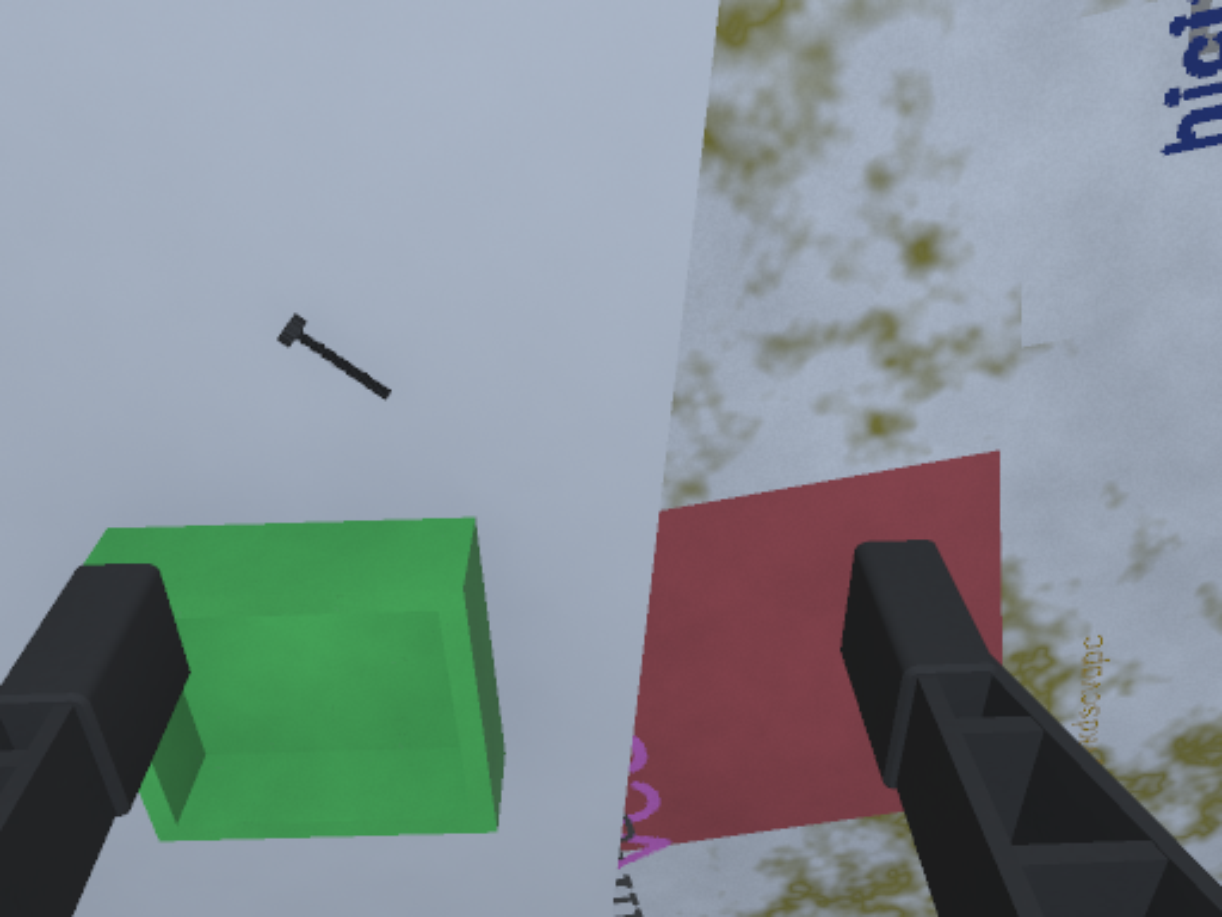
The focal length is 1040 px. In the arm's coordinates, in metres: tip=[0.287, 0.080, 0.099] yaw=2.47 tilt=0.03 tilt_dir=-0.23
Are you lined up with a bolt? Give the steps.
Bolt: at (328, 354)
Going straight down, the gripper lands at: (556, 214)
Offset right in the image ≈ -0.052 m
Offset up in the image ≈ -0.030 m
Image right, in the arm's axes = (cos(yaw), sin(yaw)) = (cos(2.47), sin(2.47)) = (-0.783, 0.622)
Image up, in the arm's axes = (-sin(yaw), cos(yaw)) = (-0.622, -0.783)
Move = offset right × image right + offset up × image up = -0.052 × (-0.783, 0.622) + (-0.030) × (-0.622, -0.783) = (0.059, -0.009) m
Target = tip + move = (0.287, 0.080) + (0.059, -0.009) = (0.346, 0.071) m
Length of the move = √(0.059² + (-0.009)²) = 0.060 m
Lined up (within 0.02 m)? 0.060 ≥ 0.02, so no
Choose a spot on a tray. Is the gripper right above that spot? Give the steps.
Tray: at (325, 681)
Going straight down, the gripper lands at: (556, 214)
Offset right in the image ≈ -0.068 m
Offset up in the image ≈ -0.131 m
Image right, in the arm's axes = (cos(yaw), sin(yaw)) = (cos(2.47), sin(2.47)) = (-0.783, 0.622)
Image up, in the arm's axes = (-sin(yaw), cos(yaw)) = (-0.622, -0.783)
Move = offset right × image right + offset up × image up = -0.068 × (-0.783, 0.622) + (-0.131) × (-0.622, -0.783) = (0.135, 0.060) m
Target = tip + move = (0.287, 0.080) + (0.135, 0.060) = (0.422, 0.140) m
Length of the move = √(0.135² + 0.060²) = 0.148 m
Lined up (within 0.02 m)? 0.148 ≥ 0.02, so no
